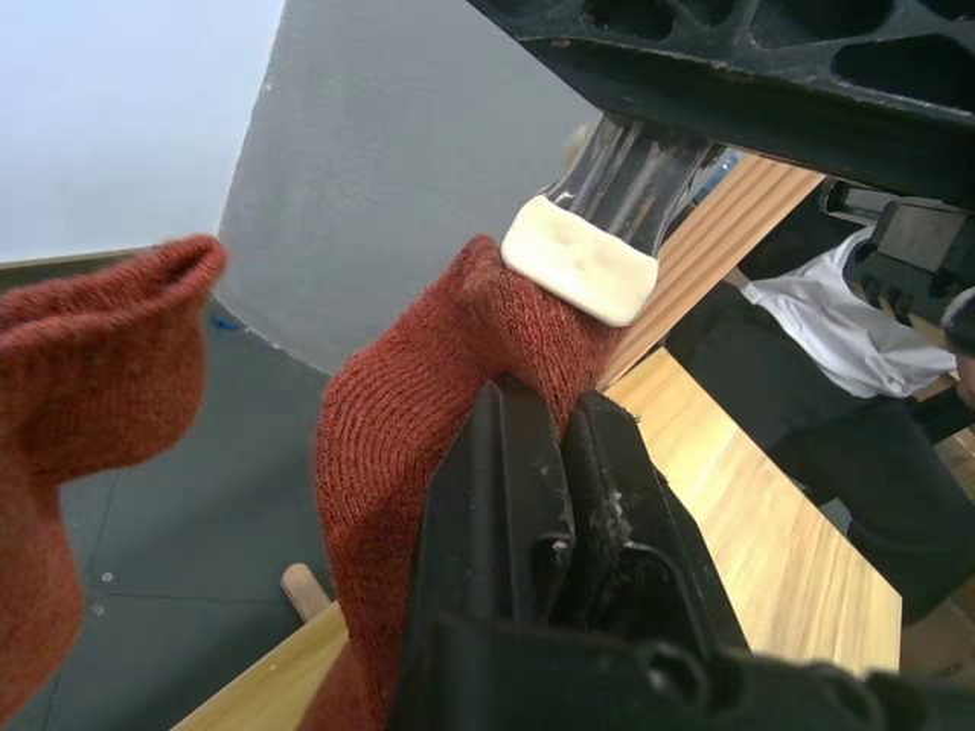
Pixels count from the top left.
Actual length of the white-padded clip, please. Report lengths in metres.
It's 0.022 m long.
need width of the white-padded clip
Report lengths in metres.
Just about 0.011 m.
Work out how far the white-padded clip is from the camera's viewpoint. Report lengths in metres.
It's 0.087 m away.
